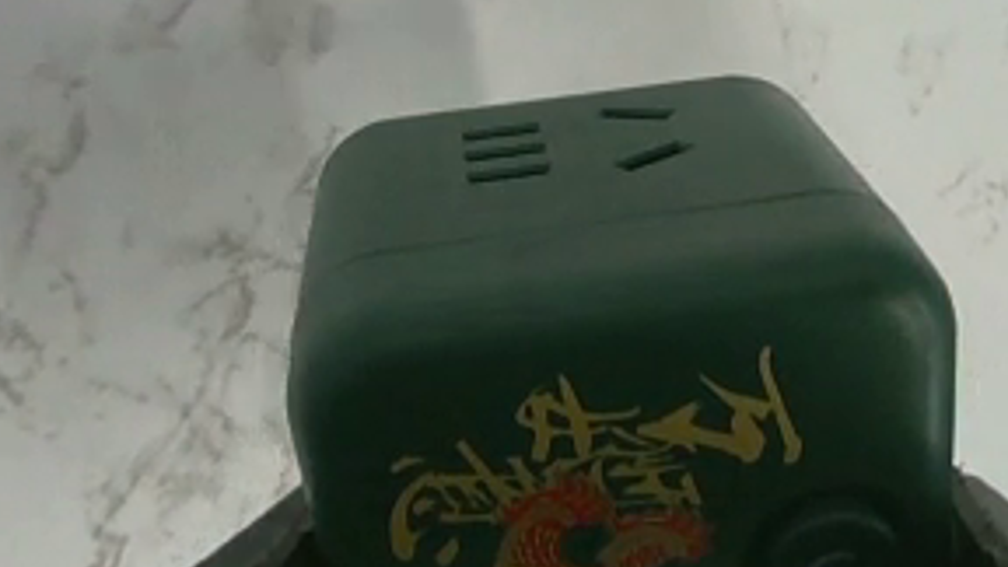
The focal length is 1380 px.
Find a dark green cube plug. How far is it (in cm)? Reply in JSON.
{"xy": [628, 456], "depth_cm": 10.6}
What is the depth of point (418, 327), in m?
0.105
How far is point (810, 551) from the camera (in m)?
0.111
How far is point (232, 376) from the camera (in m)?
0.207
